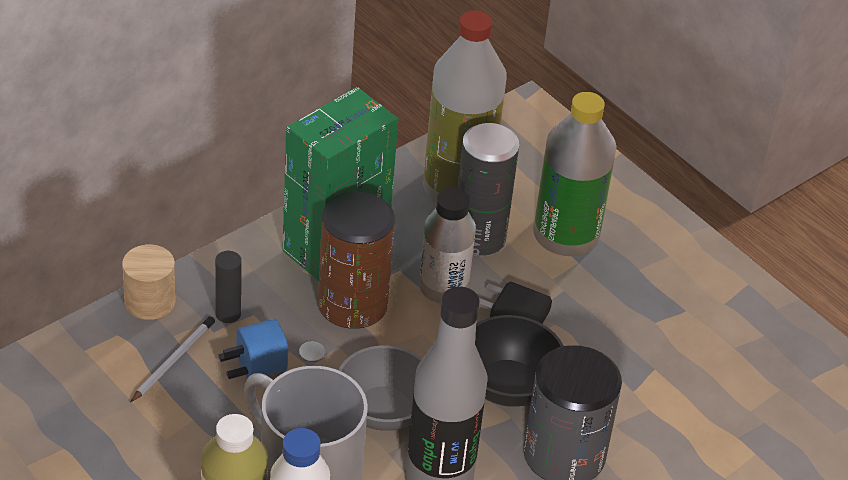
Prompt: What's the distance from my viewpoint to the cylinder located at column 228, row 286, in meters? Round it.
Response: 1.9 m

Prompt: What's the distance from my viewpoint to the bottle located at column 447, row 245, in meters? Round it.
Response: 1.9 m

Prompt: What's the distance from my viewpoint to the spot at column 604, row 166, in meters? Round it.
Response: 1.9 m

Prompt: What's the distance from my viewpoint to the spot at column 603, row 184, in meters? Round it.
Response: 1.9 m

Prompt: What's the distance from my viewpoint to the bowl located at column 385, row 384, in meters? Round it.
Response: 1.9 m

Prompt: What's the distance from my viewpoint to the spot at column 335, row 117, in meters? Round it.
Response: 1.9 m

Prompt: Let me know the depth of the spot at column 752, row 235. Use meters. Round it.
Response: 3.3 m

